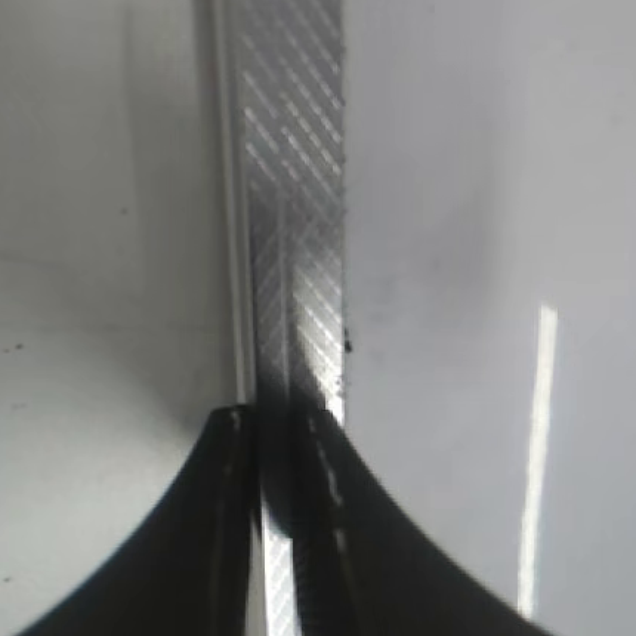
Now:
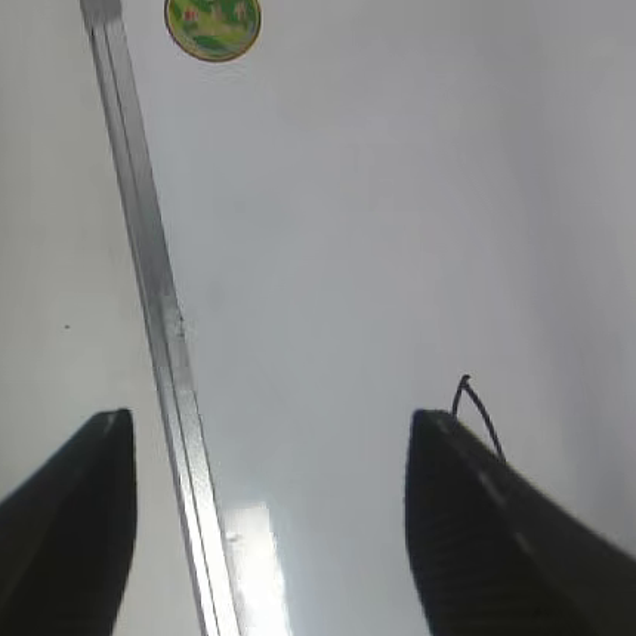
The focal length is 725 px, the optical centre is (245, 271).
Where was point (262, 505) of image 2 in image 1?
out of view
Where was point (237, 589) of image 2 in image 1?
out of view
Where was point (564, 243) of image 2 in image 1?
out of view
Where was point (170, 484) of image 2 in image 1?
out of view
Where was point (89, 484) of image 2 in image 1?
on the gripper
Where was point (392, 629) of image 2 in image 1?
out of view
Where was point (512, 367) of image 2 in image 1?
out of view
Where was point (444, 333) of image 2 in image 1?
out of view
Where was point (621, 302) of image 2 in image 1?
out of view
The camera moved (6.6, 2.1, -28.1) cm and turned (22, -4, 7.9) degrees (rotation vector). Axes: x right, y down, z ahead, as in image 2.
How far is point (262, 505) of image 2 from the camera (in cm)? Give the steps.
Match in image 1: out of view, so can't triangulate
Depth by eye ≈ 38.9 cm
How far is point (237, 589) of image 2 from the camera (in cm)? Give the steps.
Match in image 1: out of view, so can't triangulate
Depth by eye ≈ 38.2 cm
